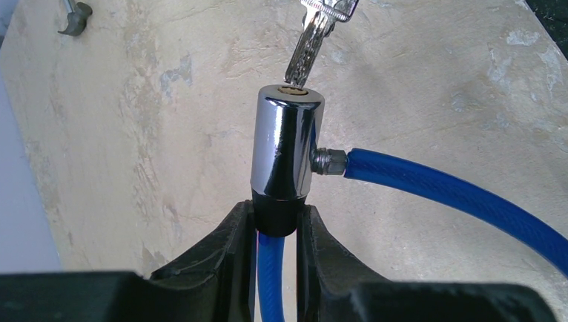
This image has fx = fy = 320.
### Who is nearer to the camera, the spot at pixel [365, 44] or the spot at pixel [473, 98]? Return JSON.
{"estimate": "spot at pixel [473, 98]"}

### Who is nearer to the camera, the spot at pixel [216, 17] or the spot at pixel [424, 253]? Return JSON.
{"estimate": "spot at pixel [424, 253]"}

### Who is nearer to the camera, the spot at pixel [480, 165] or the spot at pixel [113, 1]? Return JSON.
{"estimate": "spot at pixel [480, 165]"}

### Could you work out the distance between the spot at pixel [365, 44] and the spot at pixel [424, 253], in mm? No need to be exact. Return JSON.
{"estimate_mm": 147}

